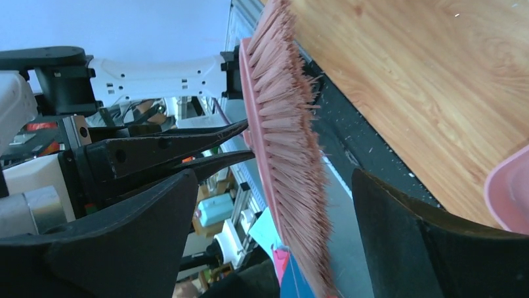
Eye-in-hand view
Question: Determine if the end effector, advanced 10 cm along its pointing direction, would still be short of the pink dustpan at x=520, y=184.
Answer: no

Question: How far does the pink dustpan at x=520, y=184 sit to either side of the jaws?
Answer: 9.5 in to the right

